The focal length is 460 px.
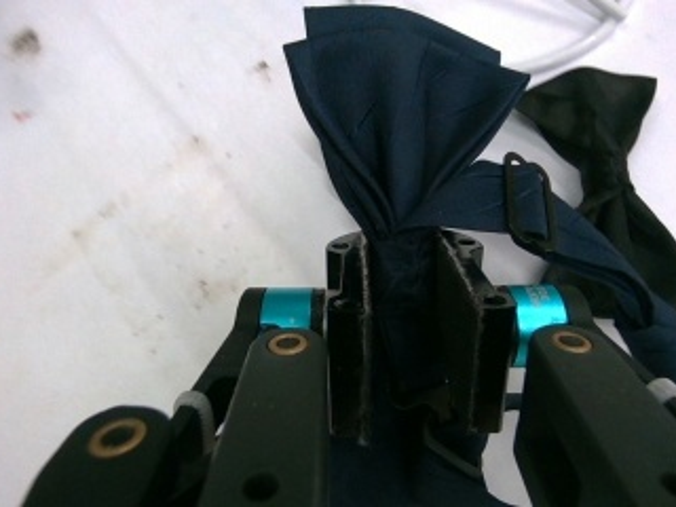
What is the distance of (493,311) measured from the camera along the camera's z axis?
0.07 meters

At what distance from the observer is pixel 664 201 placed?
0.542ft

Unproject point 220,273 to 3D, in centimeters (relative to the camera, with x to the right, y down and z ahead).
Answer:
(-4.9, 0.8, 19.3)

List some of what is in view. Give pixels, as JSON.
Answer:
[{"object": "navy bow tie", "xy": [402, 104]}, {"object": "black bow tie", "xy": [622, 199]}]

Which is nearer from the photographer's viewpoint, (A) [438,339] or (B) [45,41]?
(A) [438,339]

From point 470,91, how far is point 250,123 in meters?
0.15

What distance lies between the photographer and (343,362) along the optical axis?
0.257 ft

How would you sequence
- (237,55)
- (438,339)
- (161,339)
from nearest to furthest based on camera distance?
(438,339) < (161,339) < (237,55)

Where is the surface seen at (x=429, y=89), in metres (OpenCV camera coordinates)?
(0.018, -0.032, 0.088)

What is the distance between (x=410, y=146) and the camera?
8.9 centimetres

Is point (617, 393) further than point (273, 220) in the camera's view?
No

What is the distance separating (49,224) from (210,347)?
109mm

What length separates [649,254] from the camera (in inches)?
5.72

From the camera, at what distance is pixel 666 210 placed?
164 mm

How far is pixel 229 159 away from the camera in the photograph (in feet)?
0.70

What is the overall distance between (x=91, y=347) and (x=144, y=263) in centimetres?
4.0

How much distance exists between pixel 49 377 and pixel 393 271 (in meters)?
0.17

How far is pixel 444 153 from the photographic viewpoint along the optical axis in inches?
3.48
